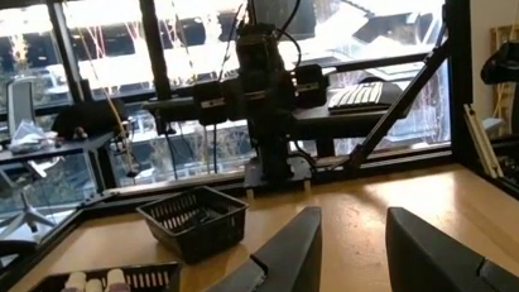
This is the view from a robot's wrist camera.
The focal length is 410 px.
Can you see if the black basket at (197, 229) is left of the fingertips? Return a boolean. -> true
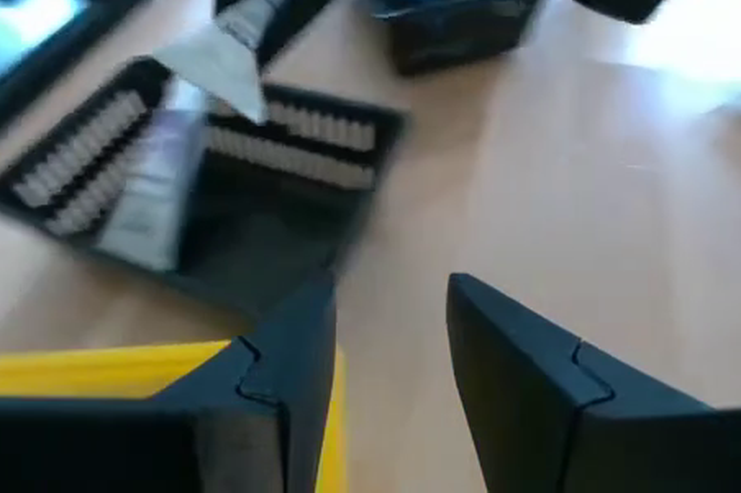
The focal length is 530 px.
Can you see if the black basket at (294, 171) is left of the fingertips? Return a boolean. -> true
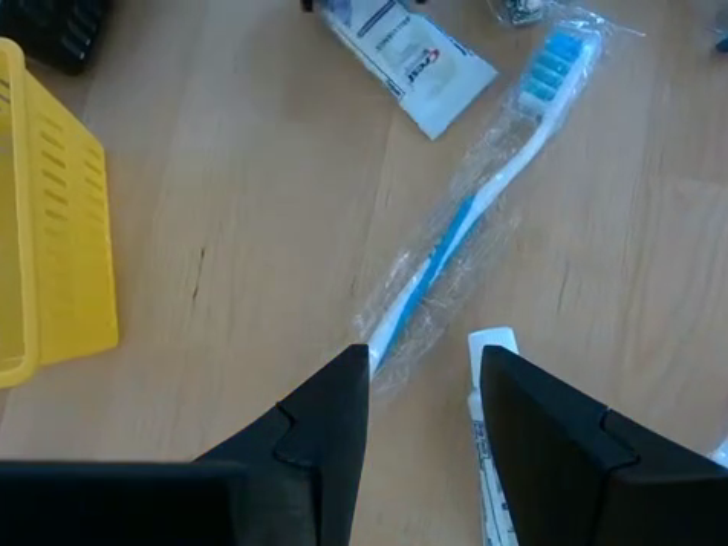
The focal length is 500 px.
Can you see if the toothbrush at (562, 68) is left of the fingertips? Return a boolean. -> false
